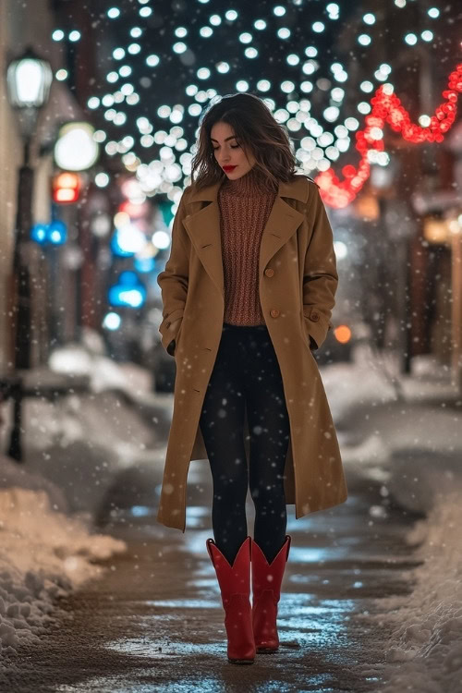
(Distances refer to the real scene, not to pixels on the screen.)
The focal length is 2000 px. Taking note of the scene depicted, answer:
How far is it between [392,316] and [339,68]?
4492 cm

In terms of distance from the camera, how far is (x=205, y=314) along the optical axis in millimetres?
7159

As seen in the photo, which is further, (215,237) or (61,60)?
(61,60)

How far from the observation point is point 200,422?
7.29 meters

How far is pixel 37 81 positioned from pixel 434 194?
31.6 metres

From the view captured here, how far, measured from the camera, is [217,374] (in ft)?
23.6

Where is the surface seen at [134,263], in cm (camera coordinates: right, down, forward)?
(-264, -226, 5483)

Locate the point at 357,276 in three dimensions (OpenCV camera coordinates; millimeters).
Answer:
(3764, -2082, 59783)

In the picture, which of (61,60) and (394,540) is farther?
(61,60)

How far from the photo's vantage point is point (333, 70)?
14.3 m

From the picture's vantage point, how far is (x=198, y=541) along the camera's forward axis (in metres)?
12.8

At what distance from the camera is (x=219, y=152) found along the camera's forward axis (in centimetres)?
726

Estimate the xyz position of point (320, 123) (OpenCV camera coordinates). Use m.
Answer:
(0.69, -1.72, 15.40)

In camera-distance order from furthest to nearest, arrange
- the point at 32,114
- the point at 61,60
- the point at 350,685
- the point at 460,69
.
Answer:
the point at 61,60 > the point at 32,114 > the point at 460,69 > the point at 350,685

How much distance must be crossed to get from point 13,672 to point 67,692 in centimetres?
54

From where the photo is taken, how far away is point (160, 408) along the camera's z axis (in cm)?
3610

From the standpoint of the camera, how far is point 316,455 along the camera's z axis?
739 centimetres

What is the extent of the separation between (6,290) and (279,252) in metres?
17.1

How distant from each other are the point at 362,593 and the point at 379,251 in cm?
5060

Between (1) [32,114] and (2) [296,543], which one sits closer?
(2) [296,543]

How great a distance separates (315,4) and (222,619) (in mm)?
6745

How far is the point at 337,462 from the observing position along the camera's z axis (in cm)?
752

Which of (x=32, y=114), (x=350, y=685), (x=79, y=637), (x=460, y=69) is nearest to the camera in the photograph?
(x=350, y=685)
